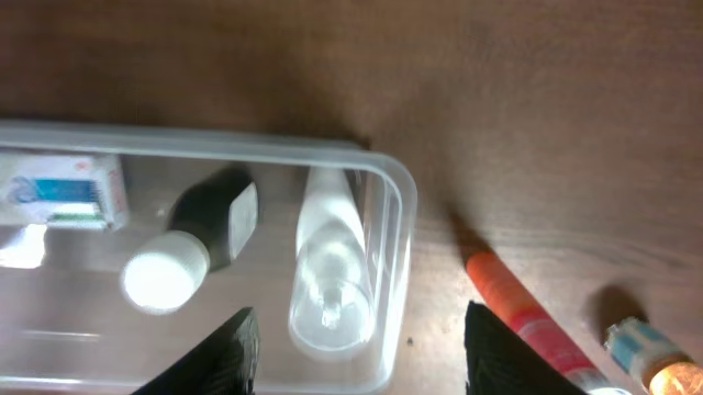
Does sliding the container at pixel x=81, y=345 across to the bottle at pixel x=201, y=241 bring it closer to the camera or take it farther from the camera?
Closer

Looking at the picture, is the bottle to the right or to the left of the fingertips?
Left

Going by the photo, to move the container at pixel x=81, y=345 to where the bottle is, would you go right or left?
Right

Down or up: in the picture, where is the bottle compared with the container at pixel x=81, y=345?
Up

